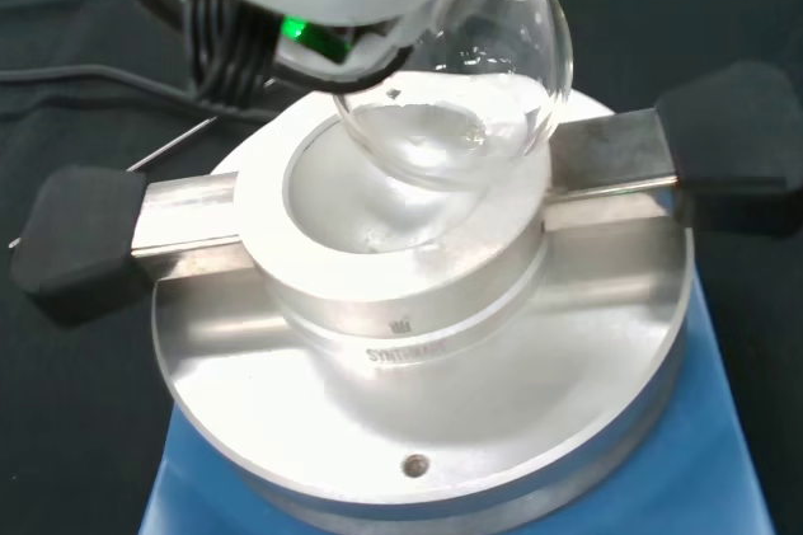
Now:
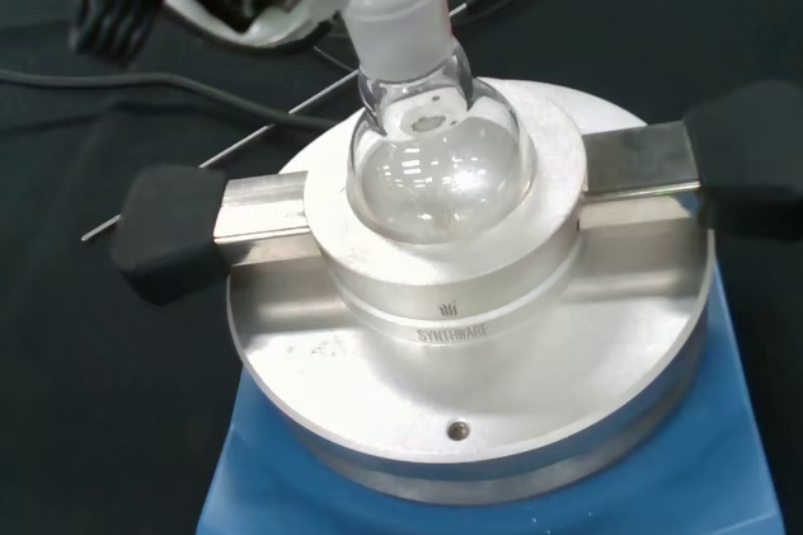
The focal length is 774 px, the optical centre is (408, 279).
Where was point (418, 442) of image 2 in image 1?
[370, 481]
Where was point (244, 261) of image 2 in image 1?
[168, 275]
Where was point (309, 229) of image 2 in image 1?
[239, 238]
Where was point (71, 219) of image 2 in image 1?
out of view
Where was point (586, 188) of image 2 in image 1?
[551, 186]
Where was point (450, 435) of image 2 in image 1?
[406, 470]
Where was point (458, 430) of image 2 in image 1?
[415, 464]
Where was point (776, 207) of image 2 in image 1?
[764, 203]
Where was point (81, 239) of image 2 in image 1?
[9, 246]
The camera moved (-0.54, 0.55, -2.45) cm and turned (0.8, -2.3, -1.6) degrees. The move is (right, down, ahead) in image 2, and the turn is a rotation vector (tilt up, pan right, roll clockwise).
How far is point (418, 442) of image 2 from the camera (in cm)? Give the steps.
Match in image 1: (370, 481)
Lens distortion: small
With the camera's turn undone = (370, 481) rotated by (-0.8, 2.3, 1.6) degrees = (395, 492)
Disparity in y = 492 - 442 = 50 px
Pixels from centre = 492 - 279 = 213 px
Depth = (focal length × move down - pixels from centre × move ahead) / disparity = (774 × 0.55 - 213 × (-2.45)) / 50 = (425.7 - (-521.85)) / 50 = 947.55 / 50 = 19.0 cm
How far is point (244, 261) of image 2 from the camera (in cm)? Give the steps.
Match in image 1: (168, 275)
Lens distortion: small
With the camera's turn undone = (168, 275) rotated by (-0.8, 2.3, 1.6) degrees = (202, 280)
Disparity in x = 202 - 244 = -42 px
Pixels from centre = 202 - 408 = -206 px
Depth = (focal length × move right - pixels from centre × move ahead) / disparity = (774 × (-0.54) - (-206) × (-2.45)) / (-42) = (-417.96 - 504.7) / (-42) = -922.66 / (-42) = 22.0 cm
